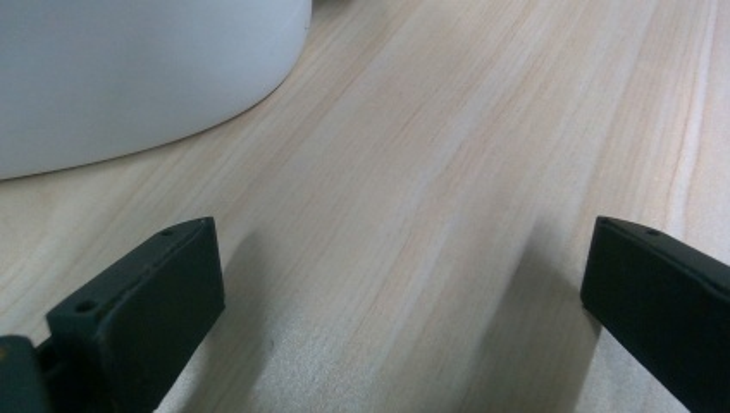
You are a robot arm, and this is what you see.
Operator: I'd like the distance from the camera to the spot at pixel column 522, row 284.
Robot: 9.7 cm
Operator: Quick one: depth of the spot at pixel column 589, row 148?
Robot: 11.7 cm
Operator: Compute the depth of the spot at pixel column 212, row 243 in camera coordinates.
Robot: 8.1 cm
